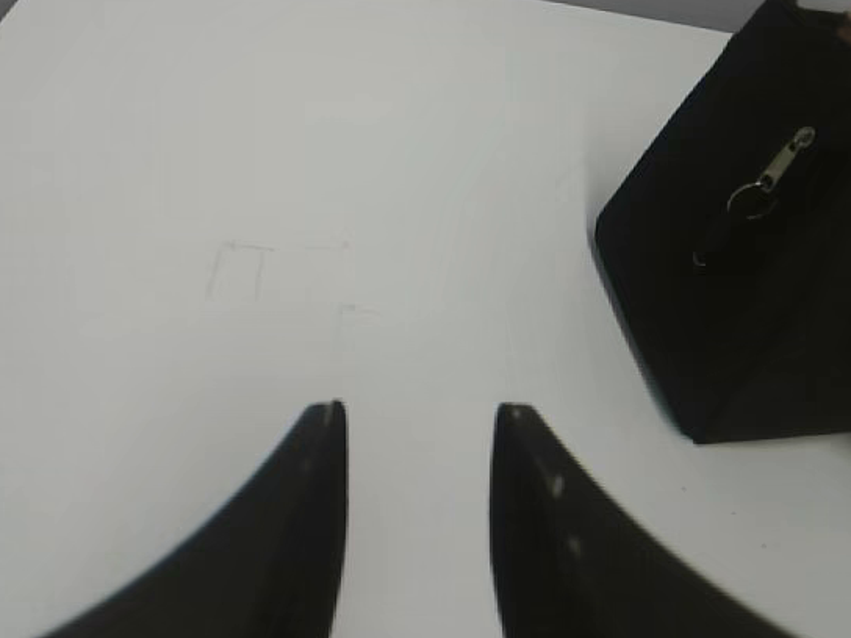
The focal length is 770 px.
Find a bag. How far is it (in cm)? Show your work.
Position in the image: (746, 238)
Opposite edges: (750, 21), (750, 438)
Apparent span = 438 − 21 = 417 px
Real span ≈ 20.7 cm
Distance from the camera = focal length × real span ÷ apparent span = 770 × 20.7 ÷ 417 = 38.2 cm
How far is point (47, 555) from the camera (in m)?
0.301
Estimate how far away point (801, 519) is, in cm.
37.9
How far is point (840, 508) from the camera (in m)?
0.389
